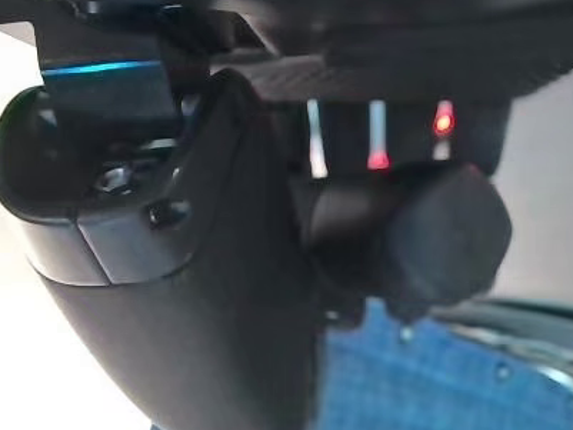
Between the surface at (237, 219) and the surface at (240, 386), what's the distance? About 2.9 centimetres.
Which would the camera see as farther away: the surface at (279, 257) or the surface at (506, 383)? The surface at (506, 383).
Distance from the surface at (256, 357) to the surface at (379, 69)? About 5.0 centimetres.
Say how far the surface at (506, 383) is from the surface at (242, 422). About 27.6 centimetres.
